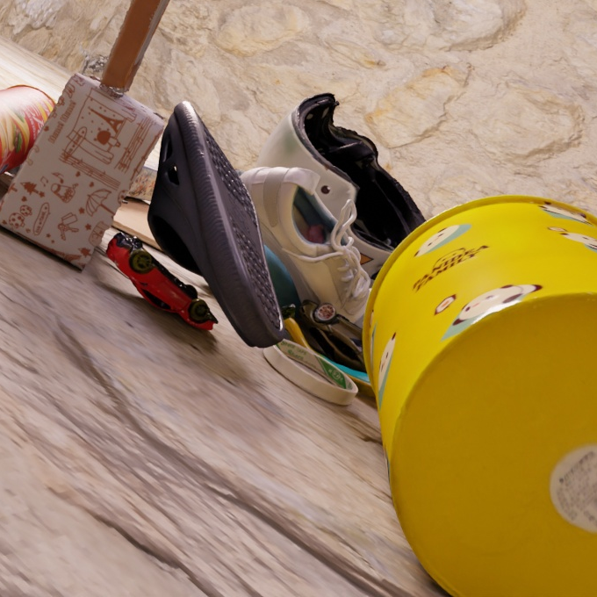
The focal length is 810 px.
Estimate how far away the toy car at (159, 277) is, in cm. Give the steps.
Opposite edges: (109, 240), (211, 329)
Physical span across the line of sight: about 10.5 cm
Span in the image = sqrt((211 - 109)^2 + (329 - 240)^2) = 135 px
Distance = focal length * physical span / span in the image = 810 * 10.5 / 135 = 63.0 cm
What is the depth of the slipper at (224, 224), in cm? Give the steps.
Opposite edges: (160, 148), (284, 336)
Physical span across the line of sight: about 17.8 cm
Span in the image = sqrt((284 - 160)^2 + (336 - 148)^2) = 225 px
Distance = focal length * physical span / span in the image = 810 * 17.8 / 225 = 64.1 cm
